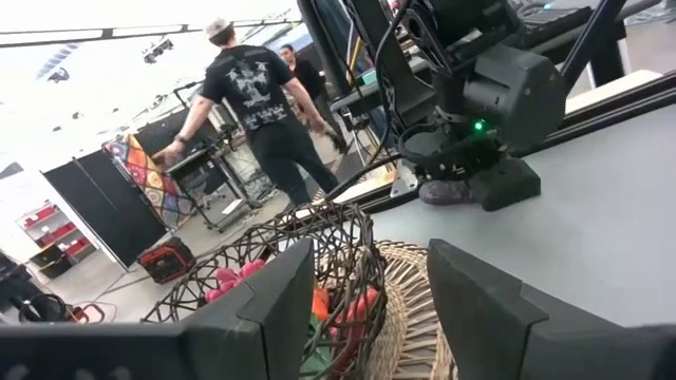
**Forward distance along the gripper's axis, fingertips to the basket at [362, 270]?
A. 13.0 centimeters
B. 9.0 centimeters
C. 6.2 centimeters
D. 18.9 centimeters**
A

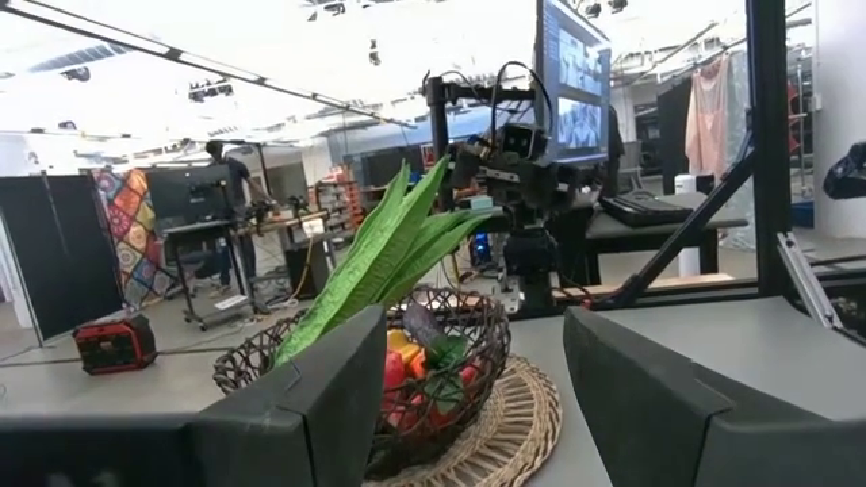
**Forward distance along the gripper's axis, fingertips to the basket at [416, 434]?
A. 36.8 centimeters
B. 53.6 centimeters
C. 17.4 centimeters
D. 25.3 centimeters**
C

